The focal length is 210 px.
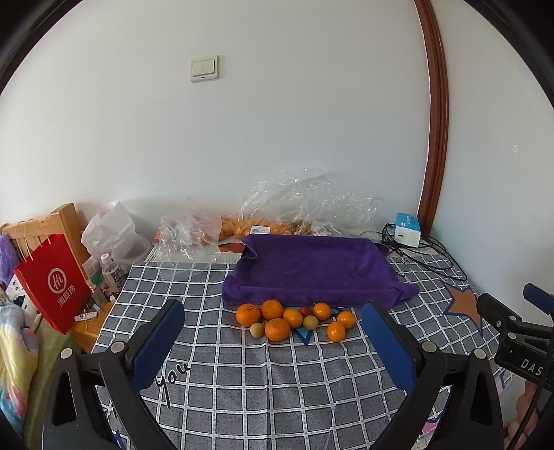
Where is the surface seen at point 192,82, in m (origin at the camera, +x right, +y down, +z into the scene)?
(-0.242, -0.469, 0.471)

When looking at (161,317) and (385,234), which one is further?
(385,234)

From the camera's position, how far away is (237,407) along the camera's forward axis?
22.0cm

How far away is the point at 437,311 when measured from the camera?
13.29 inches

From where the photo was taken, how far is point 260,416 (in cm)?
20.9

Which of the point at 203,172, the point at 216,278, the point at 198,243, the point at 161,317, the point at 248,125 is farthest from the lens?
the point at 203,172

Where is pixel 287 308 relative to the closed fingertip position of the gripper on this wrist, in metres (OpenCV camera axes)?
(0.027, 0.092, 0.255)

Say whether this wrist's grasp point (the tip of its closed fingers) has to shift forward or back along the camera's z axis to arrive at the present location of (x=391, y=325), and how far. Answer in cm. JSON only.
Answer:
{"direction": "back", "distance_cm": 5.2}

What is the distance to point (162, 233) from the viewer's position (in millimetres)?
508

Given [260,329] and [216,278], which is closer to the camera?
[260,329]

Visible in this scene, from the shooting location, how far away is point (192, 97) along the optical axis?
0.497 metres

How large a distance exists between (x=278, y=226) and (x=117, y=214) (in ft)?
1.645

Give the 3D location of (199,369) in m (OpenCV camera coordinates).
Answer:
(-0.111, 0.195, 0.266)

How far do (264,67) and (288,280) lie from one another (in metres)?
0.589

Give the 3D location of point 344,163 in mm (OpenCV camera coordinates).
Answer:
(226, -244, 619)

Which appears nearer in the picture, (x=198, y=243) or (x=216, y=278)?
(x=216, y=278)

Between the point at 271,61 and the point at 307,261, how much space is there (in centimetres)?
58.0

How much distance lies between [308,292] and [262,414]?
23.0 cm

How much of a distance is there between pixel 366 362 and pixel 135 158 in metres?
0.827

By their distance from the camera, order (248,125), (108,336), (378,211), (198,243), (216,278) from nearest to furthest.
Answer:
(108,336) → (216,278) → (198,243) → (248,125) → (378,211)

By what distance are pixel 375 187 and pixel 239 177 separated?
1.496 feet

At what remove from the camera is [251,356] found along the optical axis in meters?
0.299

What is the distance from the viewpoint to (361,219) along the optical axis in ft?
2.056

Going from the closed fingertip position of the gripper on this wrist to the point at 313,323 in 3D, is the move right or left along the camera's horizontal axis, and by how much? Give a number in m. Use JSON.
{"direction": "right", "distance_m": 0.067}

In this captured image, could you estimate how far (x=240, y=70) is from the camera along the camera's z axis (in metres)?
0.466

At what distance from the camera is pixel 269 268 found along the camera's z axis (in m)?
0.489

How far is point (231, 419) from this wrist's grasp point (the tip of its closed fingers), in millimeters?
223
